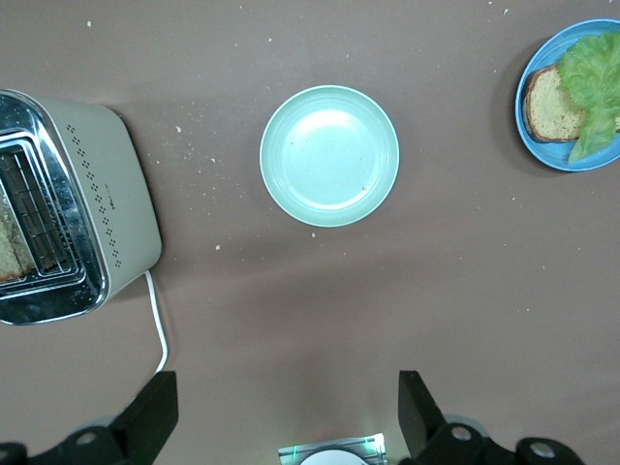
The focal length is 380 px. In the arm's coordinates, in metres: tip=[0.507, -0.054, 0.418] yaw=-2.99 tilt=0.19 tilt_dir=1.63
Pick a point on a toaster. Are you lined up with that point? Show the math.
Toaster: pixel (80, 232)
Spot straight below the gripper: (310, 202)
Offset right in the image ≈ -0.242 m
Offset up in the image ≈ 0.006 m (measured in the arm's xy plane; from this camera angle, the point appears below the landing spot)
Image right, in the arm's axes = (cos(yaw), sin(yaw)) = (cos(-2.99), sin(-2.99)) = (-0.989, -0.151)
Image up, in the arm's axes = (-sin(yaw), cos(yaw)) = (0.151, -0.989)
Move = offset right × image right + offset up × image up = -0.242 × (-0.989, -0.151) + 0.006 × (0.151, -0.989) = (0.240, 0.031) m
Goal = tip + move = (0.507, -0.054) + (0.240, 0.031) = (0.747, -0.023) m
Length of the move = √(0.240² + 0.031²) = 0.242 m
Lined up (within 0.02 m)? 0.242 ≥ 0.02, so no
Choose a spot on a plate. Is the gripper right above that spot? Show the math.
Plate: pixel (330, 142)
Spot straight below the gripper: (310, 202)
Offset right in the image ≈ 0.031 m
Offset up in the image ≈ 0.086 m
Image right, in the arm's axes = (cos(yaw), sin(yaw)) = (cos(-2.99), sin(-2.99)) = (-0.989, -0.151)
Image up, in the arm's axes = (-sin(yaw), cos(yaw)) = (0.151, -0.989)
Move = offset right × image right + offset up × image up = 0.031 × (-0.989, -0.151) + 0.086 × (0.151, -0.989) = (-0.018, -0.090) m
Goal = tip + move = (0.507, -0.054) + (-0.018, -0.090) = (0.489, -0.144) m
Length of the move = √((-0.018)² + (-0.090)²) = 0.092 m
Lined up (within 0.02 m)? 0.092 ≥ 0.02, so no
